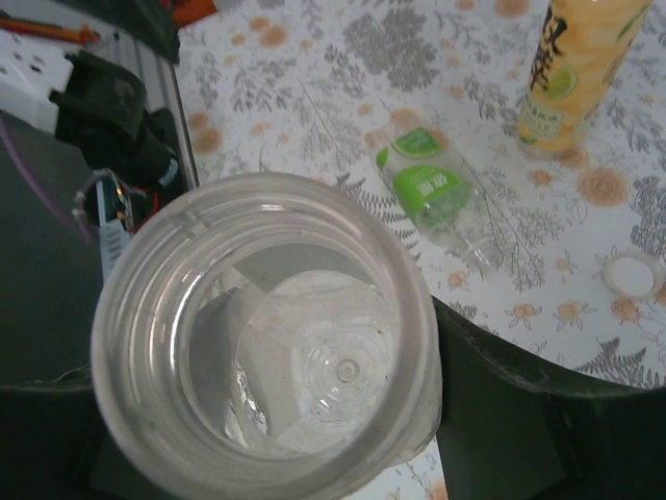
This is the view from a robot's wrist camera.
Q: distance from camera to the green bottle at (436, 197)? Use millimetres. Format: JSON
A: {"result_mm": 352}
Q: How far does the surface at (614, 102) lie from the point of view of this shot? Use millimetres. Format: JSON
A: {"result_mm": 410}
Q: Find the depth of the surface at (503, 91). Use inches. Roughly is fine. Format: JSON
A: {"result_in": 17}
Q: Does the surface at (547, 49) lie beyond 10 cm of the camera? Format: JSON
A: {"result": true}
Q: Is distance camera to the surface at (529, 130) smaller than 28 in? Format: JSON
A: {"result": true}
